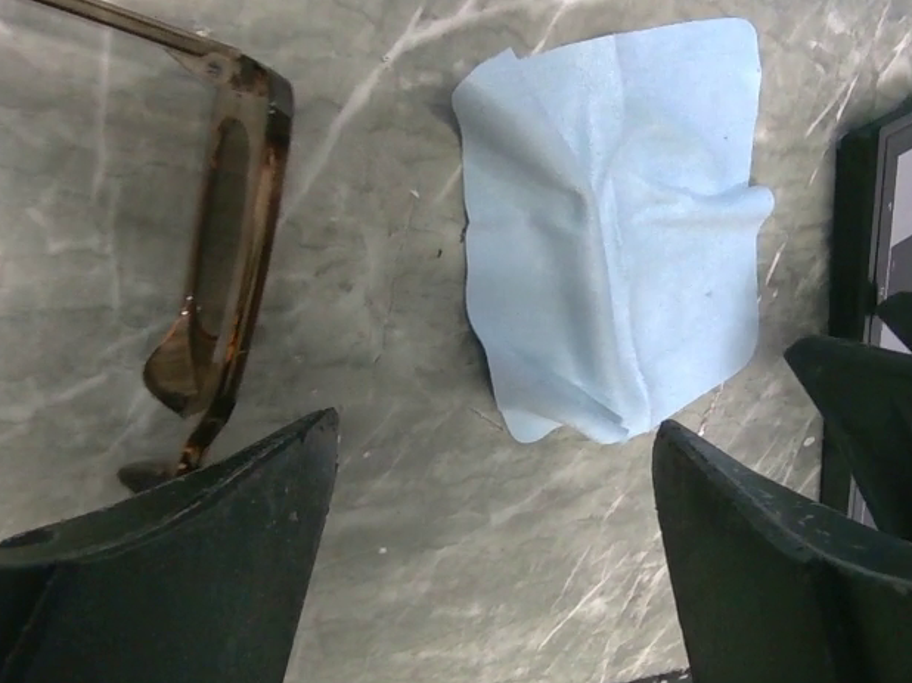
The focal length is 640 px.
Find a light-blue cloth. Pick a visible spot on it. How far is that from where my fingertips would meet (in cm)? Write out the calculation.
Where the fingertips would meet: pixel (493, 427), depth ≈ 14.9 cm
Light-blue cloth: pixel (619, 211), depth ≈ 19.1 cm
Forward = object depth − fingertip depth = 19.1 − 14.9 = 4.2 cm
Right of the fingertips ≈ 3.6 cm
Down from the fingertips ≈ -5.9 cm
Distance = √(forward² + right² + down²) = √(4.2² + 3.6² + (-5.9)²) = 8.1 cm
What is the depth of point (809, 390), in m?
0.207
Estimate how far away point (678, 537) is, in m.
0.124
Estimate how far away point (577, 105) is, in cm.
16.9
